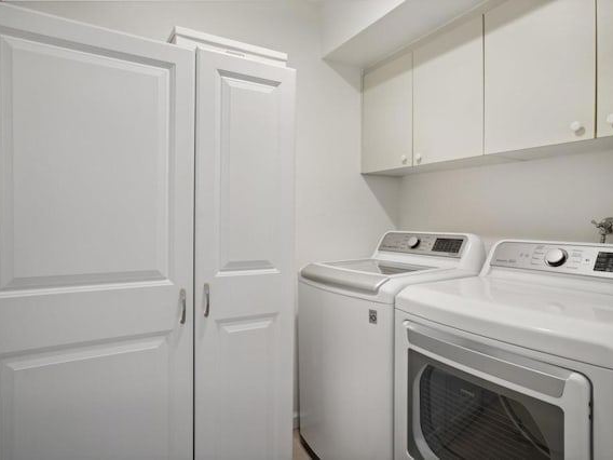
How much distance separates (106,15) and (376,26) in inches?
50.4

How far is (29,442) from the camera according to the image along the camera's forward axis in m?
1.12

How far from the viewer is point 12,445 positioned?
1.10 meters

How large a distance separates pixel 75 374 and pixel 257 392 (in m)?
0.64

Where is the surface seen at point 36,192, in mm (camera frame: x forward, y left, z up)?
(1113, 804, 111)

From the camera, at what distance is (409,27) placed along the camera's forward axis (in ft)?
6.16

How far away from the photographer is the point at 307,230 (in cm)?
224

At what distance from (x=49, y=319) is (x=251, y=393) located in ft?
2.45

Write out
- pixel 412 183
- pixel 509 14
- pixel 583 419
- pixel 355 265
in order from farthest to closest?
pixel 412 183
pixel 355 265
pixel 509 14
pixel 583 419

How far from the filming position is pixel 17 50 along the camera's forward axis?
1085mm

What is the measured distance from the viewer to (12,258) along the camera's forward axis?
3.60ft

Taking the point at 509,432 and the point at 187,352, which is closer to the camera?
the point at 509,432

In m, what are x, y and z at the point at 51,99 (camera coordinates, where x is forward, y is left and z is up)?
(1.12, 0.77, 0.39)

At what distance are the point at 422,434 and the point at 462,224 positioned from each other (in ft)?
3.98

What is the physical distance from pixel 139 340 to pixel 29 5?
1478 mm

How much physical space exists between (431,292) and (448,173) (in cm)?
111

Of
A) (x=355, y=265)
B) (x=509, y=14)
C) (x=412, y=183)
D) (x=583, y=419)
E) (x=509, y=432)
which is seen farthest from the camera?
(x=412, y=183)

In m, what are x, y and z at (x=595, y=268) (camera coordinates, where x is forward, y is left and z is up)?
(1.32, -1.06, -0.14)

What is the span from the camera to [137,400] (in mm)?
1258

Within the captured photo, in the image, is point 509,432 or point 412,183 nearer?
point 509,432

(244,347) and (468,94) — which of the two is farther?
(468,94)

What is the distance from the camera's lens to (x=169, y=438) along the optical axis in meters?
1.31

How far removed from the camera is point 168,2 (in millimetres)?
1807
